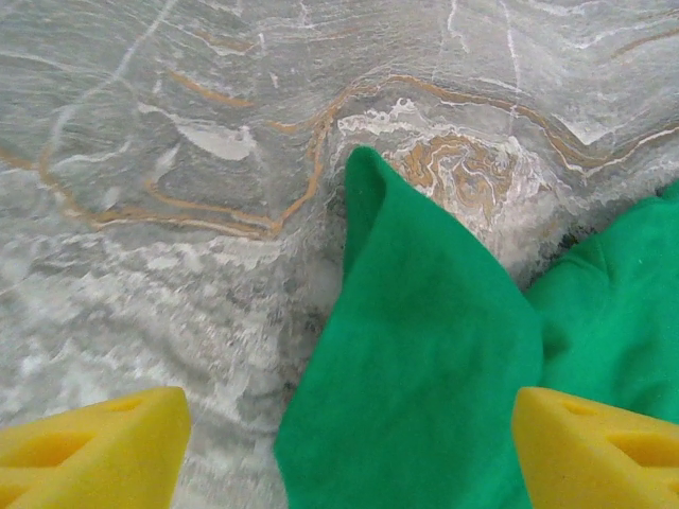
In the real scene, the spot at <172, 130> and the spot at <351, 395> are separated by 4 in, point to point.
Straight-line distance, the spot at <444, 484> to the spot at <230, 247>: 4 in.
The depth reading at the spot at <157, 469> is 3 in.
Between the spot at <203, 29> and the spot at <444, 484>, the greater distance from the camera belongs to the spot at <203, 29>.
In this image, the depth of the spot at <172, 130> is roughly 6 in.
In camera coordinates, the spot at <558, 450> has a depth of 3 in.
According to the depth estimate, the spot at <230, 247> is 6 in from the camera.
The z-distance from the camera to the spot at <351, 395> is 5 in.
